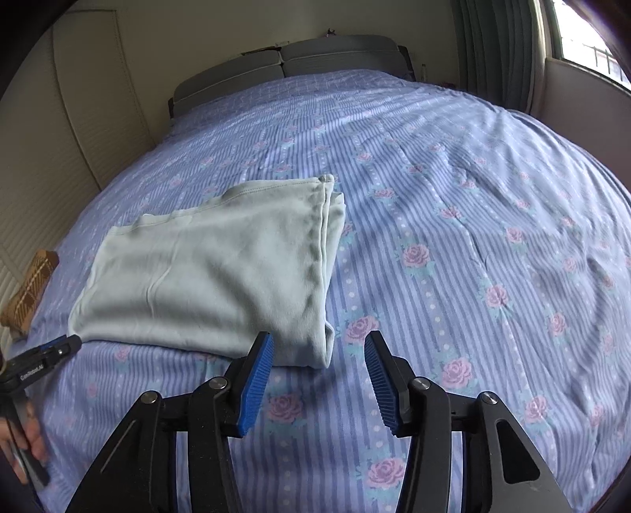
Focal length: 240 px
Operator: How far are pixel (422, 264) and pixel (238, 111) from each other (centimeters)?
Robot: approx. 116.8 centimetres
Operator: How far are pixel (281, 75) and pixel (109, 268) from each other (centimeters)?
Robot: approx. 174.1 centimetres
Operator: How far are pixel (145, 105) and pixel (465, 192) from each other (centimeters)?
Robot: approx. 260.8 centimetres
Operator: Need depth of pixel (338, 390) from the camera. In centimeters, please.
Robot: approx. 12.7 centimetres
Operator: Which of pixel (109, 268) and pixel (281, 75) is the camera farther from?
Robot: pixel (281, 75)
